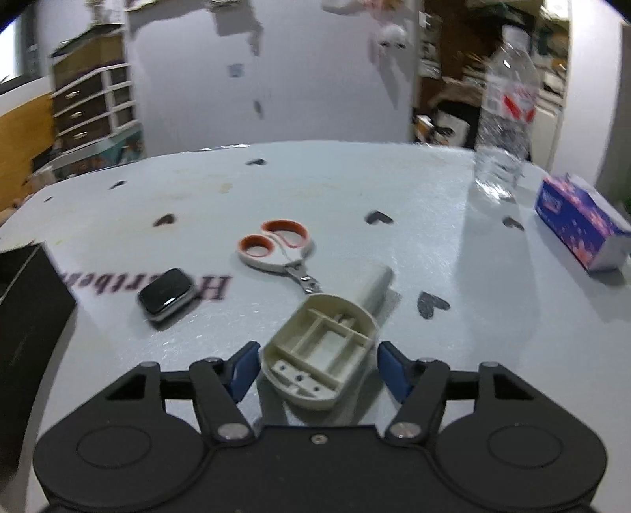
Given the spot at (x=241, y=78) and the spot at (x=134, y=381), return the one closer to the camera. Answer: The spot at (x=134, y=381).
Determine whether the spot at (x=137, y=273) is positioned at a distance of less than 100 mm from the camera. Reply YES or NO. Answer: NO.
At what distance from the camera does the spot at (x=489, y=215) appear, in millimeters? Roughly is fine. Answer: About 289 mm.
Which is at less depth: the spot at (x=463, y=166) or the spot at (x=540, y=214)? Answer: The spot at (x=540, y=214).
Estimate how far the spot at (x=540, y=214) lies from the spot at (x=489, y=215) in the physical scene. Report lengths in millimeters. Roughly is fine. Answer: About 81 mm.
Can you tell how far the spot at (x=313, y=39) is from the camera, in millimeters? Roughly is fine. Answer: About 804 mm.
